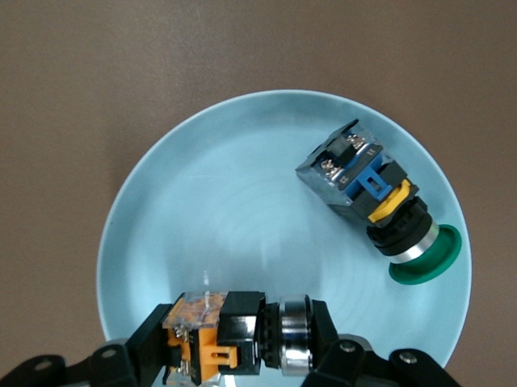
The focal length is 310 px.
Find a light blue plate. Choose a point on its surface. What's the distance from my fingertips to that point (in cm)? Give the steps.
Where the fingertips would meet: pixel (241, 315), depth ≈ 16.4 cm
Light blue plate: pixel (214, 209), depth ≈ 16.6 cm
Ahead = object depth - fingertip depth = 16.6 - 16.4 = 0.2 cm
Right of the fingertips ≈ -1.4 cm
Down from the fingertips ≈ -5.6 cm
Distance = √(ahead² + right² + down²) = √(0.2² + (-1.4)² + (-5.6)²) = 5.8 cm
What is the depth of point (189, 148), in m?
0.16
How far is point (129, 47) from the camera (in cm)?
16.0
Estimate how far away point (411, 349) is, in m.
0.10
